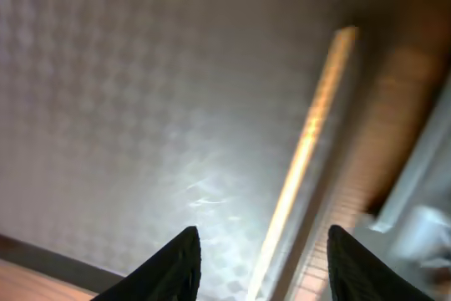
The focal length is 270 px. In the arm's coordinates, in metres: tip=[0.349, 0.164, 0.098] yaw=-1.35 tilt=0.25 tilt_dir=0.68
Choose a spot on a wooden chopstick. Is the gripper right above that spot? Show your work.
Wooden chopstick: at (307, 150)
Where the gripper would land: (275, 167)
Gap right in the picture ≈ 0.022 m
Gap up in the picture ≈ 0.013 m
Picture right, in the arm's axes = (cos(yaw), sin(yaw)) = (cos(-1.35), sin(-1.35)) = (0.219, -0.976)
Picture up, in the arm's axes = (-sin(yaw), cos(yaw)) = (0.976, 0.219)
Move = gap right · picture right + gap up · picture up = 0.022 · (0.219, -0.976) + 0.013 · (0.976, 0.219) = (0.018, -0.019) m
Target = tip + move = (0.349, 0.164) + (0.018, -0.019) = (0.367, 0.145) m
Length of the move = √(0.018² + (-0.019)²) = 0.026 m
Lined up (within 0.02 m)? 0.026 ≥ 0.02, so no
